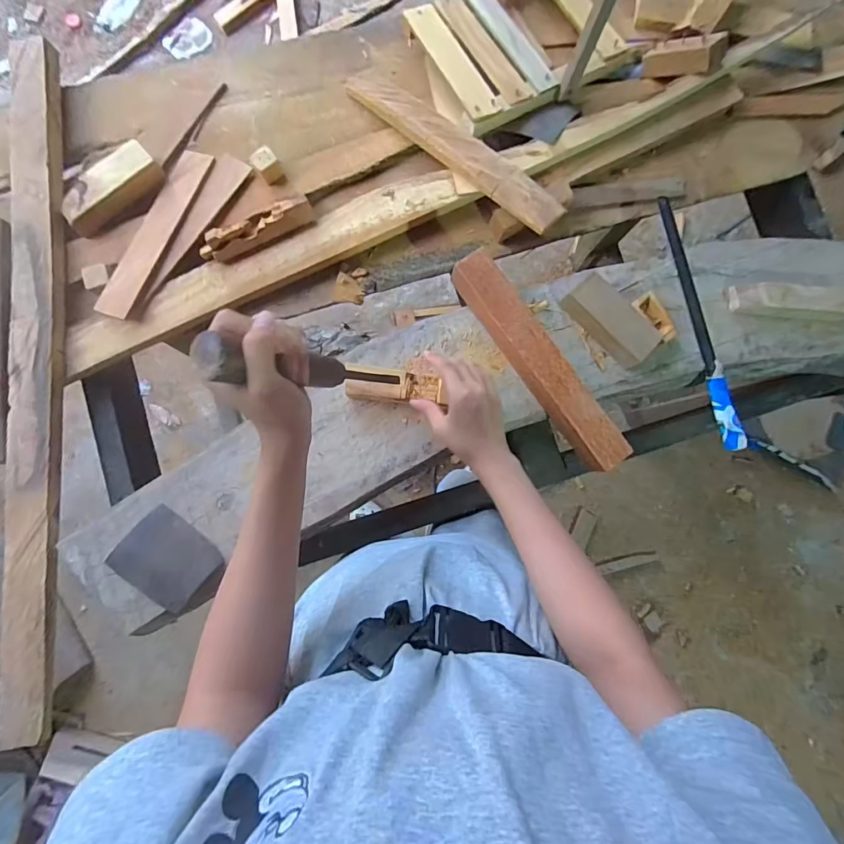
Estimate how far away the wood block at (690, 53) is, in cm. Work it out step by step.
Endpoints: (641, 61), (727, 49)
Actual size ≈ 11.9 cm
Size in pixels = √((727 − 641)² + (61 − 49)²) = 87 px
Focal length ≈ 440 px
Distance = focal length × actual size / size in pixels = 440 × 11.9 / 87 = 60.2 cm
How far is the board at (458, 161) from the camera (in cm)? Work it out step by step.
Endpoints: (359, 77), (556, 222)
Actual size ≈ 32.8 cm
Size in pixels = √((556 − 359)² + (222 − 77)²) = 245 px
Distance = focal length × actual size / size in pixels = 440 × 32.8 / 245 = 58.9 cm
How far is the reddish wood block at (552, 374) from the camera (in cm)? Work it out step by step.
Endpoints: (463, 259), (615, 467)
Actual size ≈ 30.4 cm
Size in pixels = √((615 − 463)² + (467 − 259)²) = 258 px
Distance = focal length × actual size / size in pixels = 440 × 30.4 / 258 = 51.8 cm
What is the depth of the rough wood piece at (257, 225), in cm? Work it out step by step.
Endpoints: (200, 254), (312, 208)
Actual size ≈ 15.7 cm
Size in pixels = √((312 − 200)² + (254 − 208)²) = 121 px
Distance = focal length × actual size / size in pixels = 440 × 15.7 / 121 = 57.1 cm
